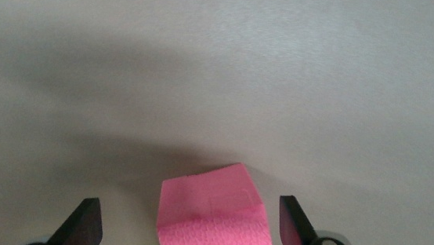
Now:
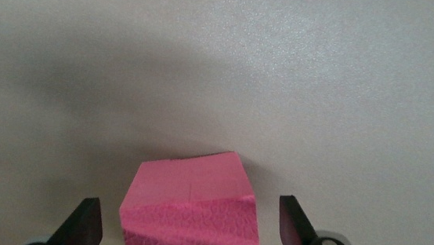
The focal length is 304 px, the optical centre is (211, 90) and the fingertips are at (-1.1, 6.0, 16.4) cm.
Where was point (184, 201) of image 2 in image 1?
[205, 214]
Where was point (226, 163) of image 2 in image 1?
[235, 175]
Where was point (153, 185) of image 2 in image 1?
[177, 201]
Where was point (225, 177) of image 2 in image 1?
[236, 189]
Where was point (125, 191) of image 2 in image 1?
[156, 208]
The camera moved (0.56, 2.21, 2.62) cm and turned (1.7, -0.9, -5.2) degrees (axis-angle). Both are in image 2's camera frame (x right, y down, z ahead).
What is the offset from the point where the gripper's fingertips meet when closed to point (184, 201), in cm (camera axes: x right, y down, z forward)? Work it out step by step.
In image 1: (205, 214)
Lens distortion: small
Without the rotation = (205, 214) rotated by (-1.7, 0.9, 5.2) degrees = (198, 224)
Disparity in y = 224 − 201 = 23 px
Pixels from centre = 224 − 90 = 134 px
Depth = (focal length × move down − pixels from centre × move ahead) / disparity = (304 × 2.21 − 134 × 2.62) / 23 = (671.84 − 351.08) / 23 = 320.76 / 23 = 13.9 cm
Right of the camera = (x − centre x) × depth / focal length = (184 − 211) × 13.9 / 304 = -1.2 cm
Down from the camera = (y − centre y) × depth / focal length = (201 − 90) × 13.9 / 304 = 5.1 cm
Offset = (right, down, depth) − fingertips = (-1.2, 5.1, 13.9) − (-1.1, 6.0, 16.4) = (-0.1, -0.9, -2.5) cm
Between the fingers? maybe
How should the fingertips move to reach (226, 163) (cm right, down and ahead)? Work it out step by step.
In image 1: (235, 175)
Lens distortion: small
Without the rotation = (235, 175) rotated by (-1.7, 0.9, 5.2) degrees = (232, 187)
Disparity in y = 187 − 163 = 24 px
Pixels from centre = 187 − 90 = 97 px
Depth = (focal length × move down − pixels from centre × move ahead) / disparity = (304 × 2.21 − 97 × 2.62) / 24 = (671.84 − 254.14) / 24 = 417.7 / 24 = 17.4 cm
Right of the camera = (x − centre x) × depth / focal length = (226 − 211) × 17.4 / 304 = 0.9 cm
Down from the camera = (y − centre y) × depth / focal length = (163 − 90) × 17.4 / 304 = 4.2 cm
Offset = (right, down, depth) − fingertips = (0.9, 4.2, 17.4) − (-1.1, 6.0, 16.4) = (2.0, -1.8, 1.0) cm
Between the fingers? maybe
